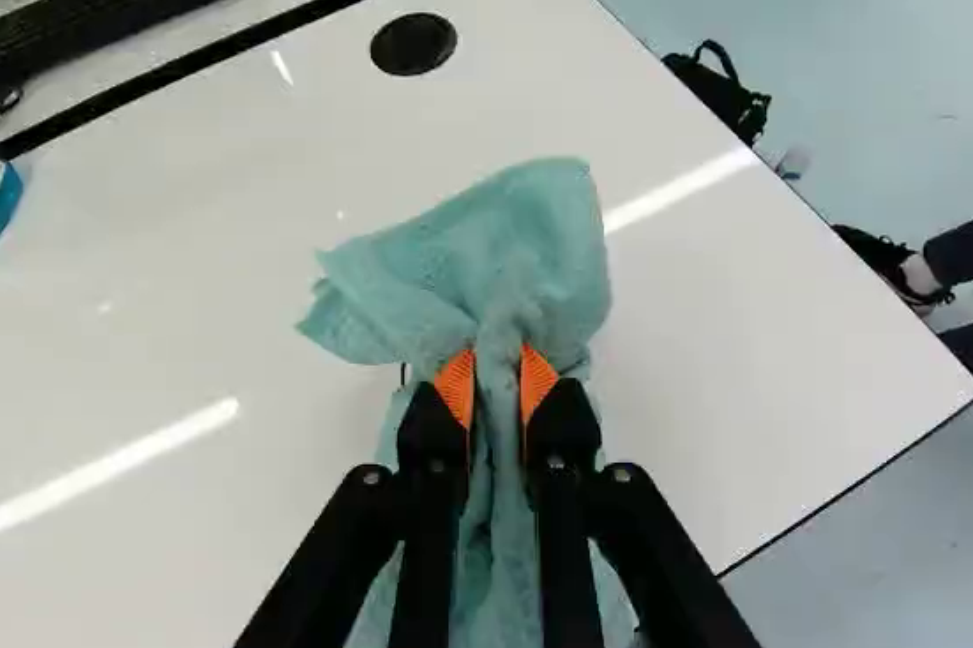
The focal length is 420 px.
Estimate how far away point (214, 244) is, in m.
0.358
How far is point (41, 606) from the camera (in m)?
0.261
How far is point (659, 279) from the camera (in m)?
0.313
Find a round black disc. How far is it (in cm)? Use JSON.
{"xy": [412, 45], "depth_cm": 43.1}
